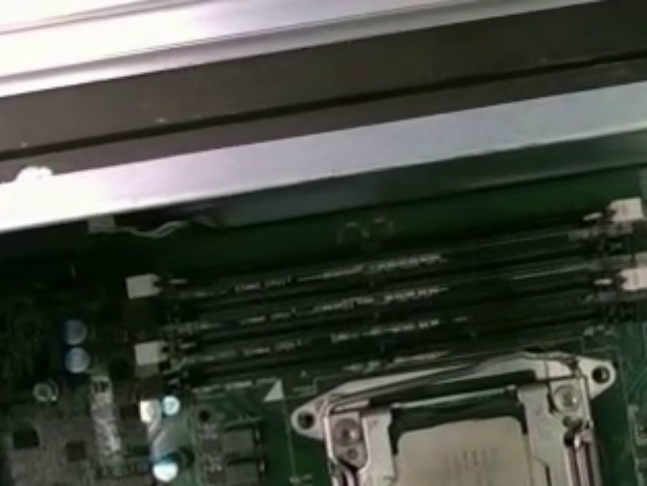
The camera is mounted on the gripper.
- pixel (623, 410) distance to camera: 25.6 cm
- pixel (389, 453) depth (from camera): 25.6 cm
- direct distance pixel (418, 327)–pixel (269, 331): 4.8 cm
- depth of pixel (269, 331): 26.7 cm
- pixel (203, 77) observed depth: 11.7 cm
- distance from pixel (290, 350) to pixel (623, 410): 10.9 cm
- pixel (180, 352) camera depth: 26.1 cm
